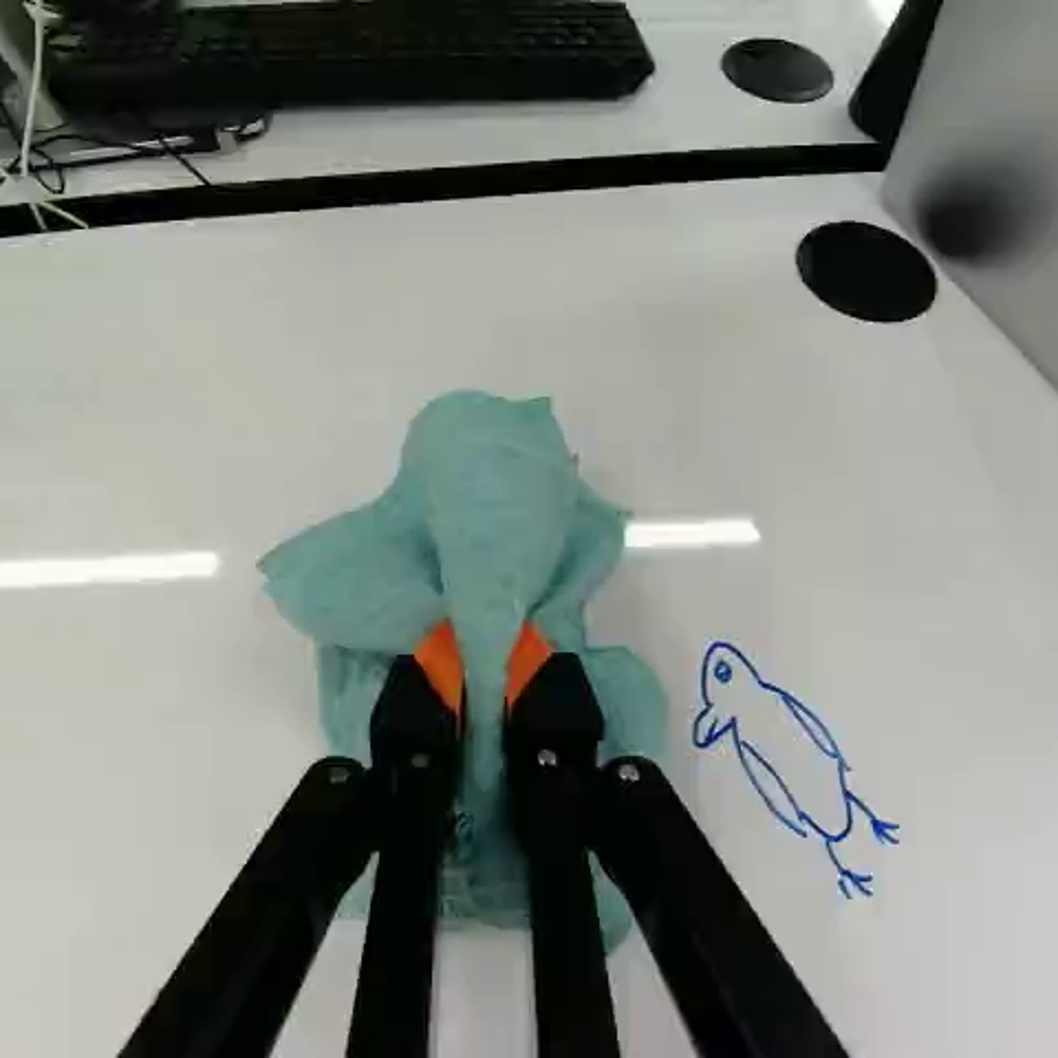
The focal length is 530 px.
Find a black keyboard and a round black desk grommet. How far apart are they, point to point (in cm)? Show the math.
Black keyboard: at (351, 54), depth ≈ 37.6 cm
Round black desk grommet: at (867, 270), depth ≈ 34.1 cm
Gap in the image plane ≈ 39.1 cm
Depth gap = 37.6 - 34.1 = 3.5 cm
Straight-line distance = √(gap in the image plane² + depth gap²) = √(39.1² + 3.5²) = 39.3 cm
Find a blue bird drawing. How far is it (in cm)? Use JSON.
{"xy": [790, 761], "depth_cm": 23.4}
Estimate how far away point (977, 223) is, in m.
0.302
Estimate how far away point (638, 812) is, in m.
0.114
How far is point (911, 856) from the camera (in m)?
0.220
